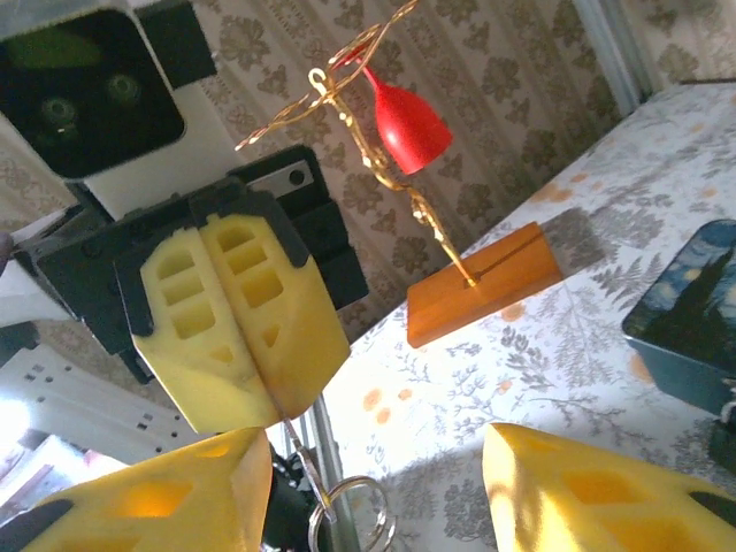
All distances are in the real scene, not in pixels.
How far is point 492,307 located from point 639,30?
1.650 feet

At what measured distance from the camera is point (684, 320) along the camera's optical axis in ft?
1.02

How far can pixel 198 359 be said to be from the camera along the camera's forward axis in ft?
0.35

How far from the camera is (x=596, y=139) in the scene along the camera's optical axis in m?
0.78

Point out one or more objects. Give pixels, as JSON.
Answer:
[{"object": "key", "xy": [301, 451]}]

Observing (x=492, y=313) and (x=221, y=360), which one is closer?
(x=221, y=360)

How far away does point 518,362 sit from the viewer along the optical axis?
18.85 inches

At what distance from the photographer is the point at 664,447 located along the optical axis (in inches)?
13.10

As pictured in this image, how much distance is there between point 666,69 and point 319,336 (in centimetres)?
81.1

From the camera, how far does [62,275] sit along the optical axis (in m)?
0.14

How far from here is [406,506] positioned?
0.44 metres

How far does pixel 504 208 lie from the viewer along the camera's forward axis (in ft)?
2.59

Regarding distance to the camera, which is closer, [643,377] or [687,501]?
[687,501]

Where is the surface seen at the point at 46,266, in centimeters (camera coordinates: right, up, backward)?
(-10.4, 0.3, -14.2)

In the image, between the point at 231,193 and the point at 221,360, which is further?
the point at 231,193

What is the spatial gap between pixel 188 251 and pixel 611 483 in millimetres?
116

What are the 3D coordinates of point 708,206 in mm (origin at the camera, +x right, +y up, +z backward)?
(357, 73, -469)

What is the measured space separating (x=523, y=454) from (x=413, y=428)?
1.488ft
